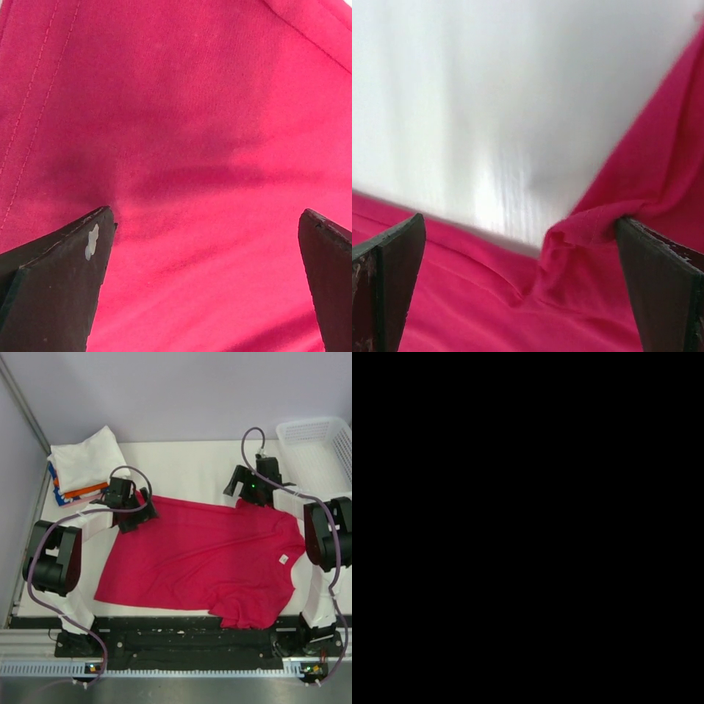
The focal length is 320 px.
gripper approach offset of the crimson-pink cloth t-shirt seen at (x=217, y=132) ... 1.7 inches
